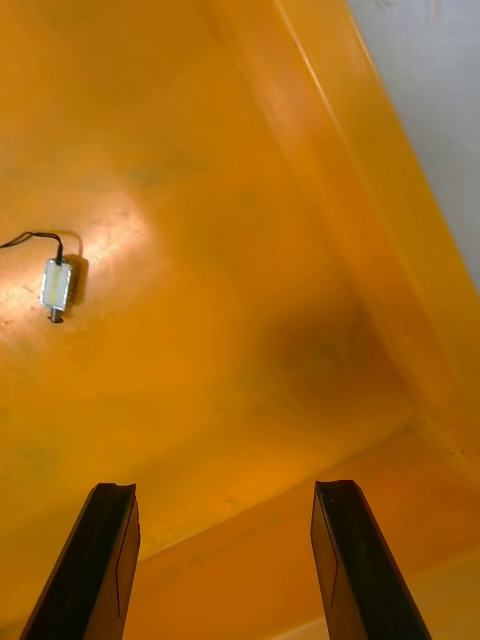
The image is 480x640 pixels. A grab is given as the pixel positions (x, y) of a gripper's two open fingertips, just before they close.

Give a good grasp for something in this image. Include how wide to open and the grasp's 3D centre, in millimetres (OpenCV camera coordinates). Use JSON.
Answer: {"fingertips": [[27, 272], [101, 293]], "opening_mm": 34, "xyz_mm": [-74, -12, 175]}

